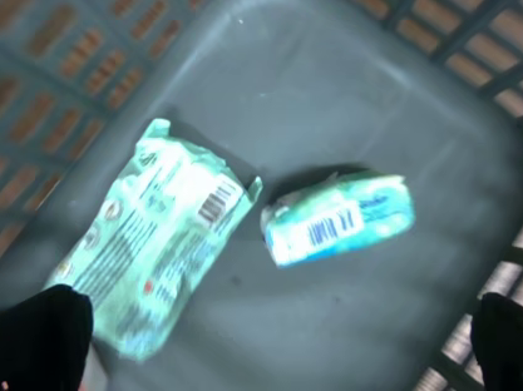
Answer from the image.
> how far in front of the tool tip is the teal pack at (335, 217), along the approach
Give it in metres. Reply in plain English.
The teal pack at (335, 217) lies ahead of the gripper tips, along the gripper axis, by 0.099 metres.
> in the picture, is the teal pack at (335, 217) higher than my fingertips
Yes.
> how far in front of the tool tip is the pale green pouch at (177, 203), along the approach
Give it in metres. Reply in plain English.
The pale green pouch at (177, 203) lies ahead of the gripper tips, along the gripper axis, by 0.122 metres.
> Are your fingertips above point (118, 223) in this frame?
No.
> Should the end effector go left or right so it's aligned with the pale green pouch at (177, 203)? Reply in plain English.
Horizontally, the pale green pouch at (177, 203) is offset from the gripper to the left.
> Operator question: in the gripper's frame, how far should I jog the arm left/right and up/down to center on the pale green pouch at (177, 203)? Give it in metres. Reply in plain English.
To center the pale green pouch at (177, 203) on the tool axis, the gripper moves 0.055 metres to the left and 0.045 metres down.
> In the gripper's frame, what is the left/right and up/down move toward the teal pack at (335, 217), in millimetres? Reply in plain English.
To center the teal pack at (335, 217) on the tool axis, the gripper moves 29 millimetres to the right and 39 millimetres down.
